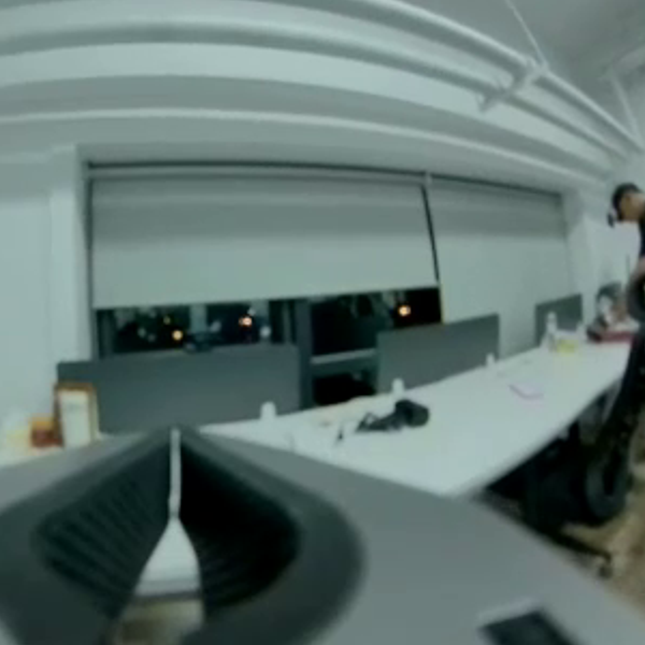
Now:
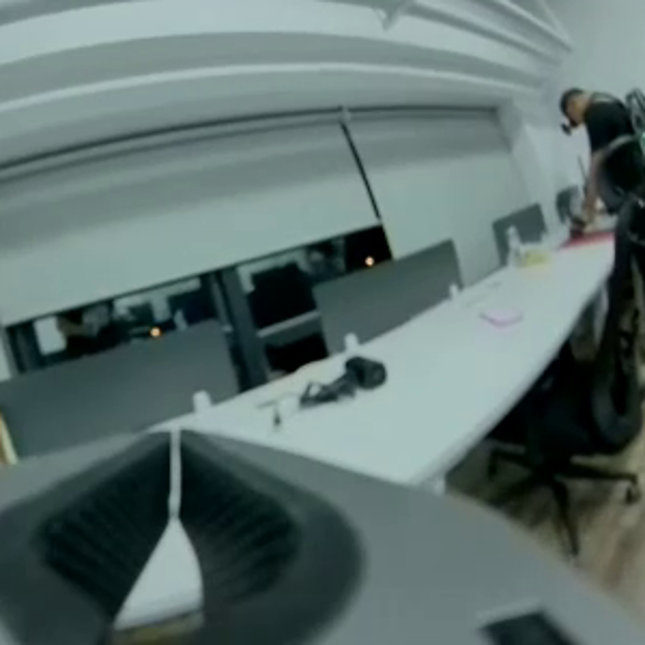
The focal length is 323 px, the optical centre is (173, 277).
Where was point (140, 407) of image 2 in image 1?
[210, 407]
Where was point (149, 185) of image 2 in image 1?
[247, 211]
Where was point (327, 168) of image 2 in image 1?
[401, 226]
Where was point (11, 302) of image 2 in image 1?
[106, 289]
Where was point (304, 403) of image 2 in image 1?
[360, 428]
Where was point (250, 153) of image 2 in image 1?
[339, 200]
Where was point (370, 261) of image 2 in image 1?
[420, 320]
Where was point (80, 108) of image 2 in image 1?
[206, 131]
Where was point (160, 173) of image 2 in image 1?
[259, 201]
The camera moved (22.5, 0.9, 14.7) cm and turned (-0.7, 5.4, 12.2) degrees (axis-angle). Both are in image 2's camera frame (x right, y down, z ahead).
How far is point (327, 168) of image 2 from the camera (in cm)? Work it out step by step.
Match in image 1: (401, 226)
Lens distortion: too large to triangulate
Depth by eye ≈ 142.5 cm
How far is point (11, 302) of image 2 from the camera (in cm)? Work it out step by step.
Match in image 1: (106, 289)
Lens distortion: too large to triangulate
Depth by eye ≈ 114.3 cm
